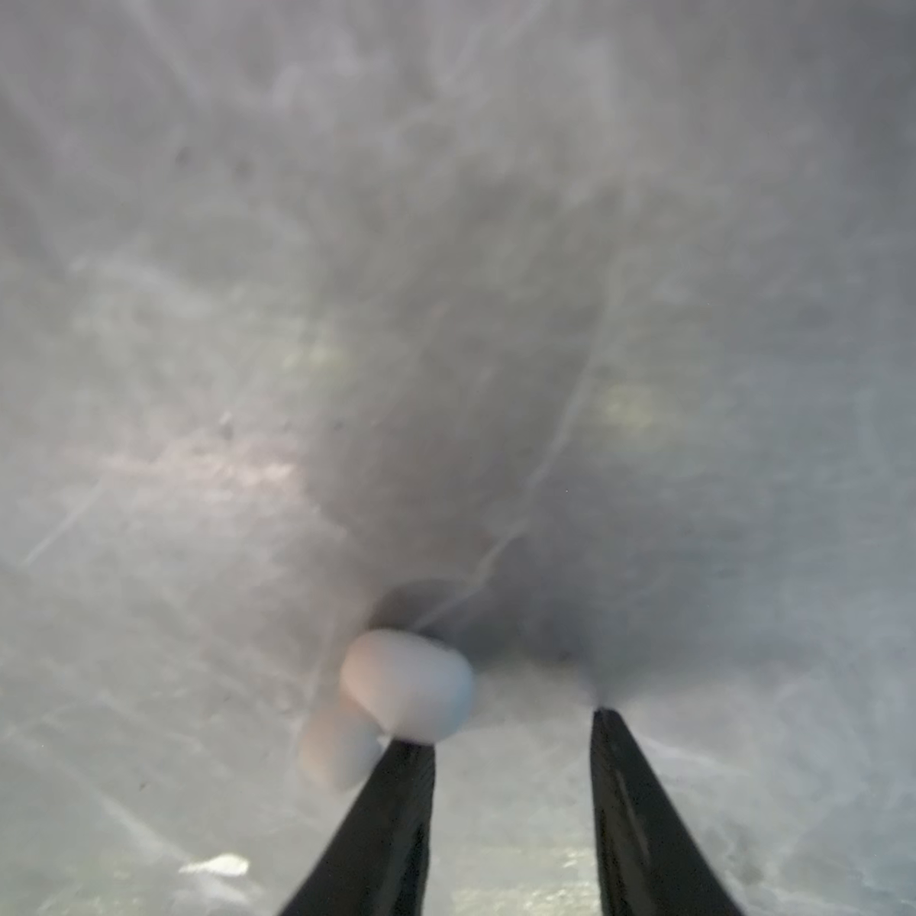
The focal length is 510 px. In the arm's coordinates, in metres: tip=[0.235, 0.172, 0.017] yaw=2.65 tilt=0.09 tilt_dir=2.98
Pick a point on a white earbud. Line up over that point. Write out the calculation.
White earbud: pixel (407, 685)
Where the gripper would land: (503, 704)
Error right in the image: about -0.016 m
Error up in the image: about 0.014 m
Image right, in the arm's axes = (cos(yaw), sin(yaw)) = (cos(2.65), sin(2.65)) = (-0.882, 0.472)
Image up, in the arm's axes = (-sin(yaw), cos(yaw)) = (-0.472, -0.882)
Move = error right * image right + error up * image up = -0.016 * (-0.882, 0.472) + 0.014 * (-0.472, -0.882) = (0.008, -0.020) m
New position = tip + move = (0.235, 0.172) + (0.008, -0.020) = (0.243, 0.152) m
Distance to move = sqrt(0.008^2 + (-0.020)^2) = 0.022 m
Lined up already (within 0.02 m)? 0.022 >= 0.02, so no
